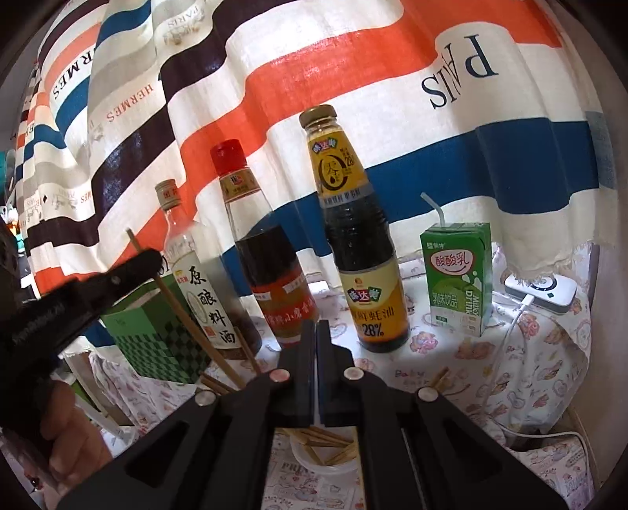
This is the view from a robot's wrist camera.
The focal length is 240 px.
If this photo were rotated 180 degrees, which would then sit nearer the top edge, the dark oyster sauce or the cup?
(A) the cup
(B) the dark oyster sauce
(A) the cup
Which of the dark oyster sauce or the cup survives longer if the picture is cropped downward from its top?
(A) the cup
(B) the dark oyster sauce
(A) the cup
